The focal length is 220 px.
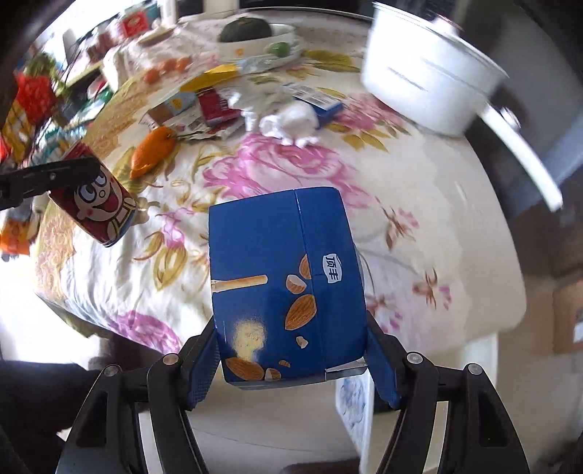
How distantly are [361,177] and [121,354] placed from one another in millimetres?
282

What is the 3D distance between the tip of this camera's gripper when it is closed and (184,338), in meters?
0.09

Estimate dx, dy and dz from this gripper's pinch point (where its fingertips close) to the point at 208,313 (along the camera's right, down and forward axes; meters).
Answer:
(-0.063, 0.005, 0.023)

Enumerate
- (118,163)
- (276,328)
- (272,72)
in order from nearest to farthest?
1. (276,328)
2. (118,163)
3. (272,72)

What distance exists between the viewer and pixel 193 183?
19.4 cm

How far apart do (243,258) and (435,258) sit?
0.569ft

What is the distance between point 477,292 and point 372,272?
0.13 m

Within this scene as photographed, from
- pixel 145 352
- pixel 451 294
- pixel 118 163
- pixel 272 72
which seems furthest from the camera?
pixel 272 72

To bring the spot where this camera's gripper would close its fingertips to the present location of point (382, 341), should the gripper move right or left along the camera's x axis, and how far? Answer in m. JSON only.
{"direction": "right", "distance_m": 0.036}

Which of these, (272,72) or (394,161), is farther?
(272,72)

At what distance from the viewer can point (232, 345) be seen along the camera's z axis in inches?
3.60

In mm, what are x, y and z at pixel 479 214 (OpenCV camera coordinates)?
(232, -52, 205)

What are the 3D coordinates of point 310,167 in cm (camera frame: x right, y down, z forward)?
(1.7, -8.5, 20.2)

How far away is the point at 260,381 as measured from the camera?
8.8 cm

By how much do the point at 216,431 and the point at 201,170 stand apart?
0.24m

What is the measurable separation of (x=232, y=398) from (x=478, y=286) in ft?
0.82

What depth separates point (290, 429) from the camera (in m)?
0.14

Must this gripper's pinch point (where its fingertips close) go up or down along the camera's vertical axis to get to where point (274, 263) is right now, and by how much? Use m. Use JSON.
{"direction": "up", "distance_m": 0.033}

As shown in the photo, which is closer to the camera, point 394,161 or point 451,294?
point 451,294

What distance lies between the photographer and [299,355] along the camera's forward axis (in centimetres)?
8.9

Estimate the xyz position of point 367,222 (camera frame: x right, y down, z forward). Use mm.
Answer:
(65, -29, 185)

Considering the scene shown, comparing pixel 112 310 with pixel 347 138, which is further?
pixel 347 138

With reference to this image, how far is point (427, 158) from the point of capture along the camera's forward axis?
0.23m

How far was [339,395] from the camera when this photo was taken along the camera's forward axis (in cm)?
14.0

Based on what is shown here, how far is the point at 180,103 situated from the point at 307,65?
226 millimetres

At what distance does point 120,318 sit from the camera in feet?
0.48

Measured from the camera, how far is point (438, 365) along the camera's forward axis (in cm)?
14.5
